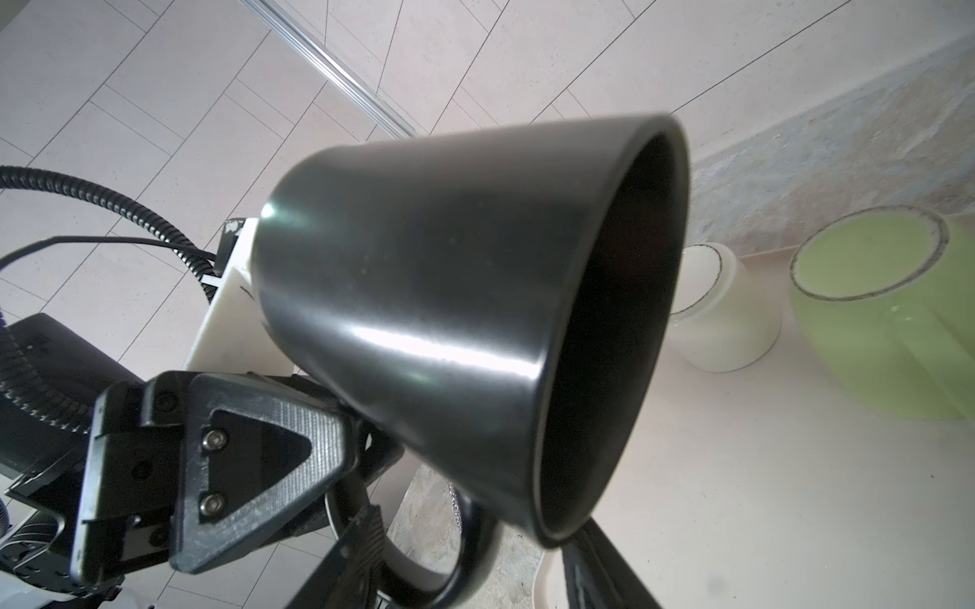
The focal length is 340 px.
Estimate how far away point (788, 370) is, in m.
0.272
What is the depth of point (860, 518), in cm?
20.2
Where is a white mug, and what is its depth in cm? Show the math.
Location: (722, 316)
Edge pixels: (714, 372), (738, 259)
Size in the image = sqrt((738 - 714)**2 + (372 - 259)**2) = 116 px
Actual size ~ 9.7 cm
Distance from the camera = focal length * actual size / size in the image = 340 * 9.7 / 116 = 28.4 cm
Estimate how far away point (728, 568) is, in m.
0.239
